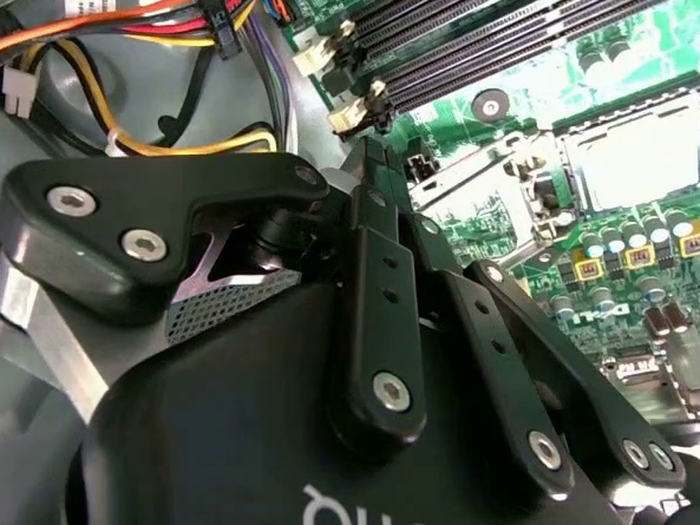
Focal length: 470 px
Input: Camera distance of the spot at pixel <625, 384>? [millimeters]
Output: It's 247 mm away.
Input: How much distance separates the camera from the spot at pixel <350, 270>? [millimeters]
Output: Roughly 93 mm.
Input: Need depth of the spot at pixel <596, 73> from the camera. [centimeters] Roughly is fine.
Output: Roughly 14 cm.
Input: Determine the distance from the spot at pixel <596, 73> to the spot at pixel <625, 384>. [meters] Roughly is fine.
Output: About 0.17 m apart.
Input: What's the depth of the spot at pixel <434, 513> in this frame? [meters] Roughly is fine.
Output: It's 0.06 m away.
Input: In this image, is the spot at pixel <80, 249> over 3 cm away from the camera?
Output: yes
